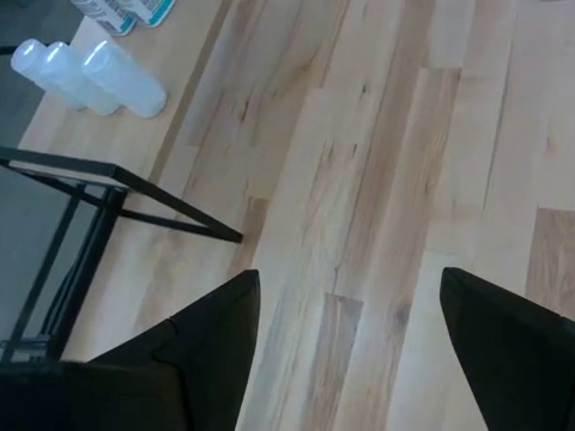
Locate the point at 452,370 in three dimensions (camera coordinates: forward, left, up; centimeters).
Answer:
(31.0, -13.6, -12.8)

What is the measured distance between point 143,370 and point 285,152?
415 millimetres

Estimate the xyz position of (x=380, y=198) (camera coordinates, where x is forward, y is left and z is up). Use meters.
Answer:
(0.387, -0.094, 0.017)

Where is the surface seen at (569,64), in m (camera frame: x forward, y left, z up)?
(0.350, -0.269, 0.145)

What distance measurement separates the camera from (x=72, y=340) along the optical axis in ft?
1.634

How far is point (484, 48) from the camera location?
393 millimetres

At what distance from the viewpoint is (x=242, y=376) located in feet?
0.293

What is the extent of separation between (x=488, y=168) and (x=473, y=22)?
177 millimetres

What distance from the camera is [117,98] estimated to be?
32.2 centimetres

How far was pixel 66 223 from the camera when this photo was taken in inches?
21.99

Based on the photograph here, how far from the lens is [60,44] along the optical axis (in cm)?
33.0

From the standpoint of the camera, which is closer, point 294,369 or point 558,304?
point 558,304

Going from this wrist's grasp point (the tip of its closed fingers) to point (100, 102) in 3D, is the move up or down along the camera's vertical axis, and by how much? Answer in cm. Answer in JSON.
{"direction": "up", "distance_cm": 12.0}

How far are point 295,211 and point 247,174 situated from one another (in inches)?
3.33

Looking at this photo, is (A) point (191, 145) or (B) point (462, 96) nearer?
(B) point (462, 96)

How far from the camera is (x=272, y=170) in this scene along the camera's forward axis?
17.92 inches

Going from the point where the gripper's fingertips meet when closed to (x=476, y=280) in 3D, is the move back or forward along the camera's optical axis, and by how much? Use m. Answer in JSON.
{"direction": "back", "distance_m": 0.018}

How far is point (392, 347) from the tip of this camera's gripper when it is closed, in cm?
25.8

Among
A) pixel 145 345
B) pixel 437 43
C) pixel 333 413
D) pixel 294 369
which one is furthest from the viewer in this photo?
pixel 437 43

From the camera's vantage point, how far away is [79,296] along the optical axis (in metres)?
0.509

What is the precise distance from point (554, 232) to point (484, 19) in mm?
245

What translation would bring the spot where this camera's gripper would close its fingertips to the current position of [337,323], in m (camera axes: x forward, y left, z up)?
(0.255, -0.030, -0.082)

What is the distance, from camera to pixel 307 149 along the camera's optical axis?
444mm

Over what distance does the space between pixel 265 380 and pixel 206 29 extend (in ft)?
1.090

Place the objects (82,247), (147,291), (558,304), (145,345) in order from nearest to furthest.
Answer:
(145,345), (558,304), (147,291), (82,247)

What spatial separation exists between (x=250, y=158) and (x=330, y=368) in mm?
256

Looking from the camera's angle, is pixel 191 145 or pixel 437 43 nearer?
pixel 437 43
